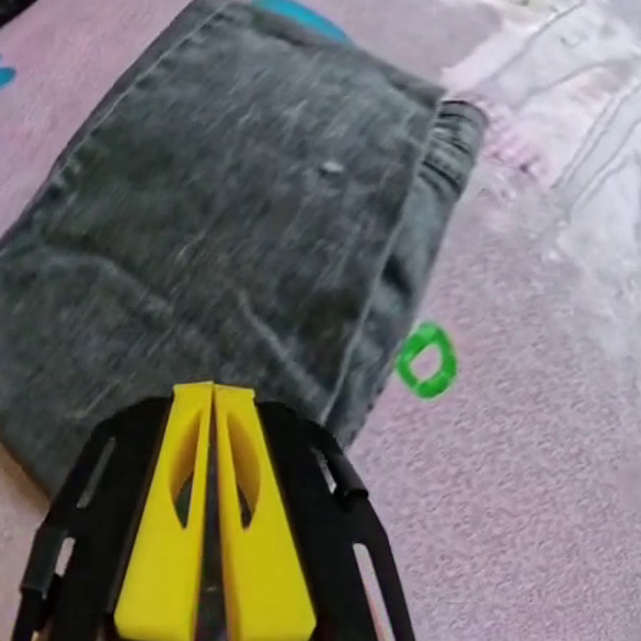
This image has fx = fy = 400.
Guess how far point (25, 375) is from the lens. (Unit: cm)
20.7 centimeters
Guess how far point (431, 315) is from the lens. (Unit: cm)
26.3 centimeters
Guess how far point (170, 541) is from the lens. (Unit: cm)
6.2 centimeters
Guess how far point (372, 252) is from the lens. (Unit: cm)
22.2 centimeters
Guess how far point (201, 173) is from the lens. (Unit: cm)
23.2 centimeters
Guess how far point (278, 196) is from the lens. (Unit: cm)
23.0 centimeters
